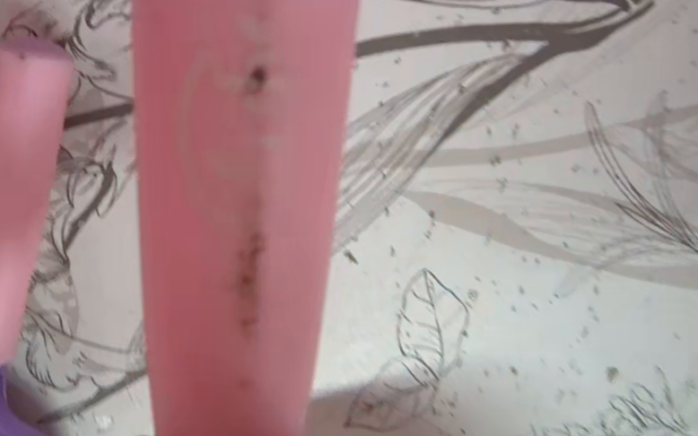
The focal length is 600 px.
Seen from the camera, the point at (161, 361) lies at a depth of 0.068 metres.
The estimated depth of the point at (630, 211) from the camera is 0.265 metres.
The camera is separated from the point at (88, 157) by 0.198 metres.
The depth of the point at (560, 93) is 0.243 metres.
